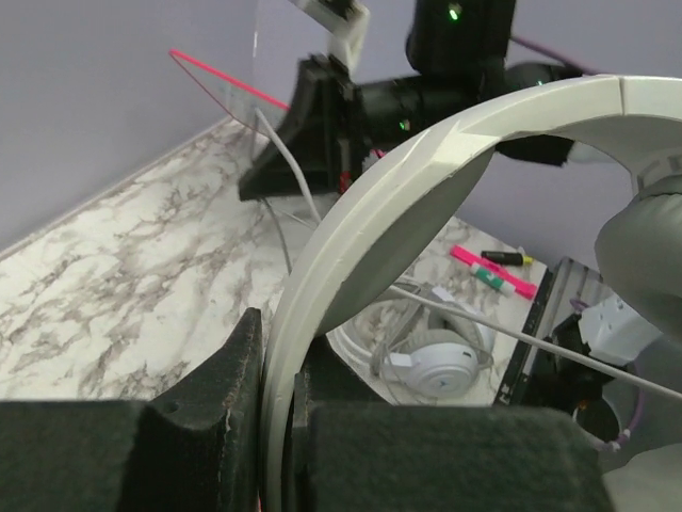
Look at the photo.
The range from the camera to the spot at [357, 196] is 0.098 metres.
The real-world distance between the spot at [117, 240] and the spot at [59, 146] is approximately 0.165 metres.
The spot at [356, 117] lies at roughly 0.357 metres from the camera.
From where the picture was taken, the spot at [619, 208] is about 0.815 metres away.
The spot at [59, 146] and the spot at [135, 379] differ in depth, and the closer of them is the spot at [135, 379].
Of the spot at [117, 240] and the spot at [491, 137], the one with the larger depth is the spot at [117, 240].
The straight-line distance between the spot at [135, 379] and the spot at [356, 117] is 0.448 metres.
As the crow flies, the spot at [357, 196] to the spot at [619, 208] is 0.859 metres.
